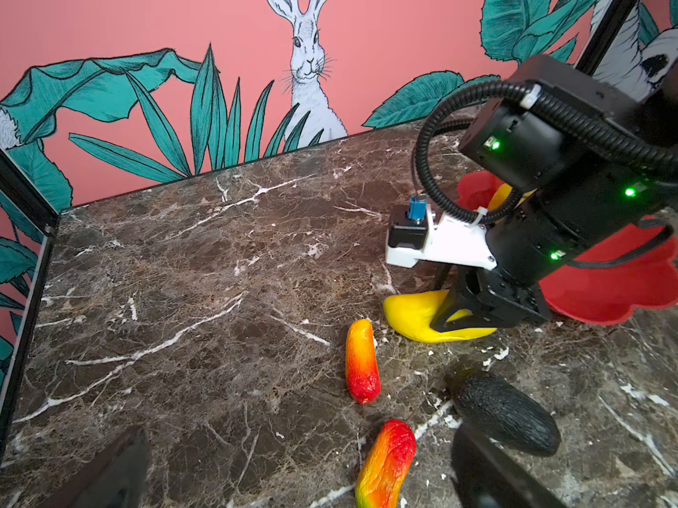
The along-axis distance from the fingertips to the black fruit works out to 5in.
